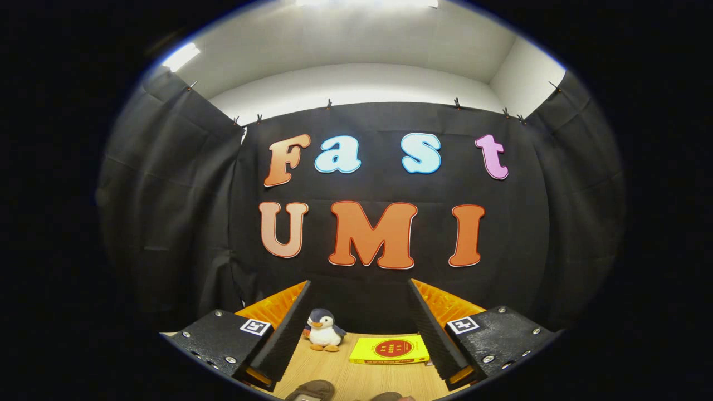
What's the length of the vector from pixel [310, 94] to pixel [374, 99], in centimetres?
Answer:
~51.7 centimetres
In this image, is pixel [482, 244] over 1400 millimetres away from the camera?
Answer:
Nope
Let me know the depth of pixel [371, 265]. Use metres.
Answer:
It's about 0.804 metres away.
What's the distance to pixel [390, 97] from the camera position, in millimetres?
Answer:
Maybe 1018 millimetres.
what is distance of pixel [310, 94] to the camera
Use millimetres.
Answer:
It's roughly 1112 millimetres from the lens.
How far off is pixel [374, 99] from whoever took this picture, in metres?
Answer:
I'd estimate 1.026 metres.
